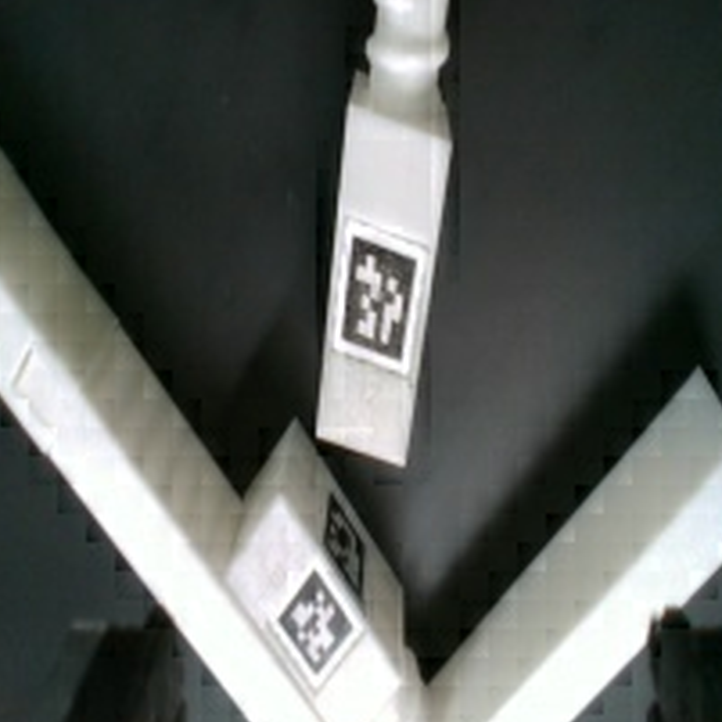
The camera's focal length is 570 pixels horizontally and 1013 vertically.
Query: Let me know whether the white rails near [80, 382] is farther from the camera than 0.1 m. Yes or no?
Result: yes
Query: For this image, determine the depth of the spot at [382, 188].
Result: 16.4 cm
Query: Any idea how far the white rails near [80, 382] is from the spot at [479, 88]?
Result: 14.0 cm
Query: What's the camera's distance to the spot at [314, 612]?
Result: 20.2 cm
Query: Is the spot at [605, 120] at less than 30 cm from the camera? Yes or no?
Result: yes
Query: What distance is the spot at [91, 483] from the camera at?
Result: 19.4 cm
